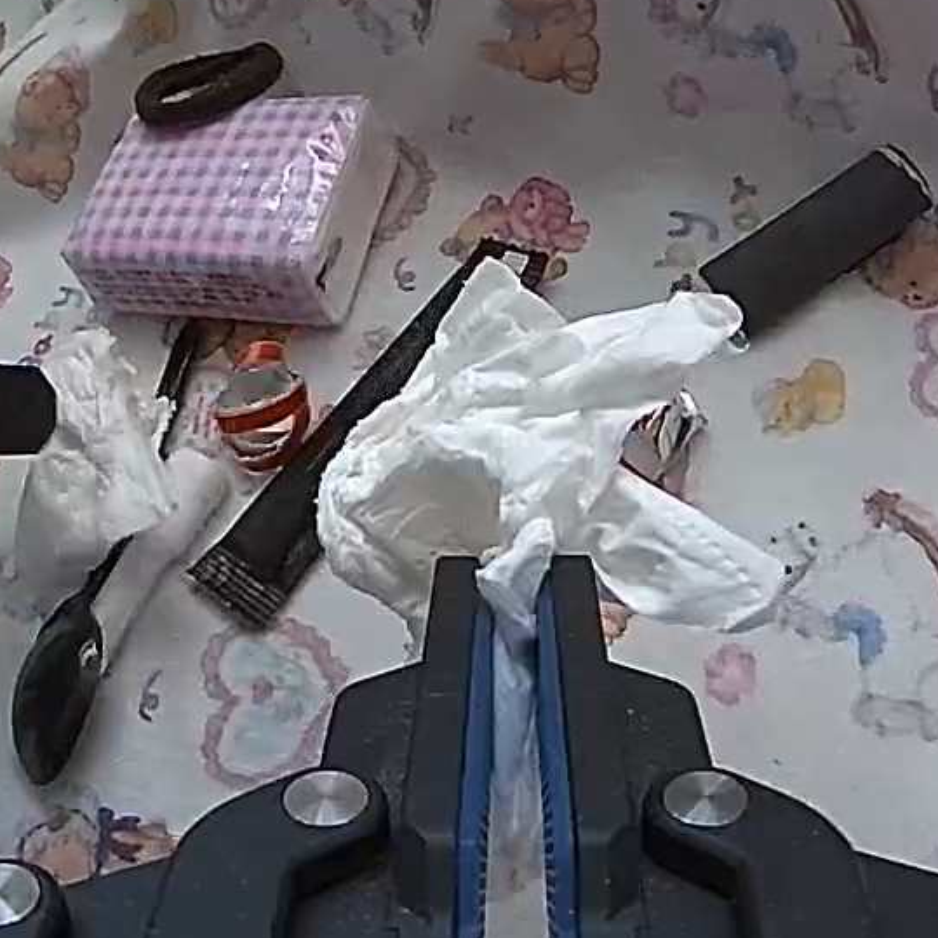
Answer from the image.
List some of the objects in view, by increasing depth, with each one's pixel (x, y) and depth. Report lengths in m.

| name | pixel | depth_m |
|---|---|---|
| black plastic spoon | [56, 688] | 0.190 |
| pink checkered tissue pack | [268, 209] | 0.235 |
| black hair tie | [195, 91] | 0.257 |

